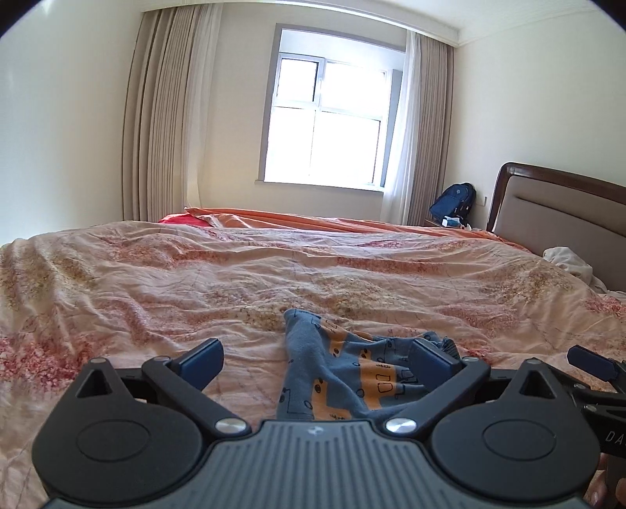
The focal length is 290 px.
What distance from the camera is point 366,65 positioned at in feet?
9.362

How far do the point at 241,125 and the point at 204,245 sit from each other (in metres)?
2.195

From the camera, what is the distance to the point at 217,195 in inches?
101.37

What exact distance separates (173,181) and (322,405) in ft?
8.487

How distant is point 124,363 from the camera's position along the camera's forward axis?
0.891 ft

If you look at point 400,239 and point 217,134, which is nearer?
point 400,239

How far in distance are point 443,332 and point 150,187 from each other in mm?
2650

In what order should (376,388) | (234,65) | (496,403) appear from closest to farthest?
1. (496,403)
2. (376,388)
3. (234,65)

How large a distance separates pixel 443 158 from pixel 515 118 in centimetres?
107.1

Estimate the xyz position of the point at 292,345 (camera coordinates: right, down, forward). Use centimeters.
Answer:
(-2.5, 7.9, 30.0)

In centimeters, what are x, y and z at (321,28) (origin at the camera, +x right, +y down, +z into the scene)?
(5.6, -239.0, 212.3)

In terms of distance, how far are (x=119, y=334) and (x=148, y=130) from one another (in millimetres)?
2563

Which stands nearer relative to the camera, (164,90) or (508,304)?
(508,304)

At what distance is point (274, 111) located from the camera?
292.6 centimetres

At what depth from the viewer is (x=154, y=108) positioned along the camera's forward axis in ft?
6.607

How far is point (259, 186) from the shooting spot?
2.628m

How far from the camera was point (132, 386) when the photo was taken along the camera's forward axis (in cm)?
7.9

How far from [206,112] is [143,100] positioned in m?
0.652

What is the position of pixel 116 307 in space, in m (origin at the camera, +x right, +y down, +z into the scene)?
(-0.295, 0.053, 0.354)

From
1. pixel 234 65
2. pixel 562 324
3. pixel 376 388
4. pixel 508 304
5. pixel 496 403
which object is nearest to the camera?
pixel 496 403

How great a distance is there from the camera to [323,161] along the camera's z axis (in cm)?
327.7

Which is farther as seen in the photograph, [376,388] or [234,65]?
[234,65]

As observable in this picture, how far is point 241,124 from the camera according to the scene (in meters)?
2.393
